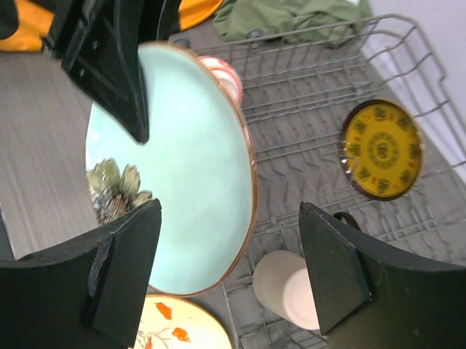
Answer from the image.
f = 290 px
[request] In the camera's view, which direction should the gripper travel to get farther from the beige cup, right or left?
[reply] left
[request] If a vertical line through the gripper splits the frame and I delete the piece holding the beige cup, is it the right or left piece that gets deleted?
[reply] right
